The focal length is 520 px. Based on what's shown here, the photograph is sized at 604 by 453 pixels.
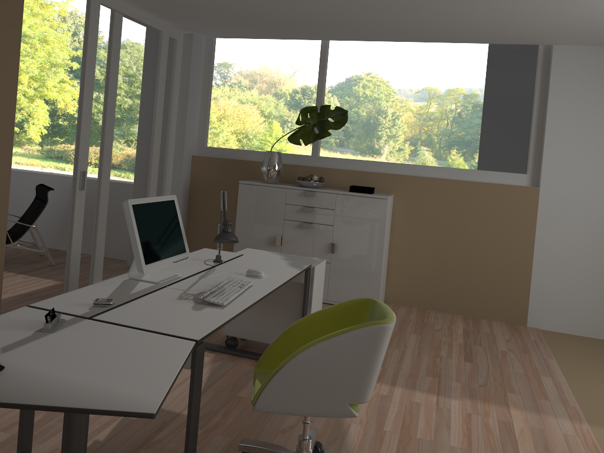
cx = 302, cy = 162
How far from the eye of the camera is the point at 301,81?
18.4ft

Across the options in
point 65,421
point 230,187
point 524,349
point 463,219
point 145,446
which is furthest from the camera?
point 230,187

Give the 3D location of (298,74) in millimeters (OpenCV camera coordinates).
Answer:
(-42, -949, 5619)

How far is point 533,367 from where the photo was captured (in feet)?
12.6

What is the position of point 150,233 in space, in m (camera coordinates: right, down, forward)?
(-0.79, 0.37, 2.70)

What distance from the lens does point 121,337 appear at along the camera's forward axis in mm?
1925

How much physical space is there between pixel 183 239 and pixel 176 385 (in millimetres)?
884

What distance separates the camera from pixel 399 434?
2.73 metres

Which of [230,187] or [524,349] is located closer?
[524,349]

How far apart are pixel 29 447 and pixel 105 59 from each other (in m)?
3.10

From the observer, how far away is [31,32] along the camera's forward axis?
12.1 metres

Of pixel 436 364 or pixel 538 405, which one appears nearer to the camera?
pixel 538 405

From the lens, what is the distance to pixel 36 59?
12143 mm

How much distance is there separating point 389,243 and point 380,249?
1.16ft

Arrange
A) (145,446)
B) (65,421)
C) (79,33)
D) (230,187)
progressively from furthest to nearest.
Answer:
(79,33), (230,187), (145,446), (65,421)

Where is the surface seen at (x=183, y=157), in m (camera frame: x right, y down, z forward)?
(-1.29, -0.05, 5.68)

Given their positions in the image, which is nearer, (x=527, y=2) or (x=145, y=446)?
(x=145, y=446)

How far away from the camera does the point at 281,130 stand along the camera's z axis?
18.6 feet

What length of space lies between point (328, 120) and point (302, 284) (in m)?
2.08

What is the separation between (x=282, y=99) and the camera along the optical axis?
5.67 m

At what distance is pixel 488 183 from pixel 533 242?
668 millimetres

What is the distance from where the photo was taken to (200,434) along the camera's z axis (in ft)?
8.44

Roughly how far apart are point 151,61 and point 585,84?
4.08m
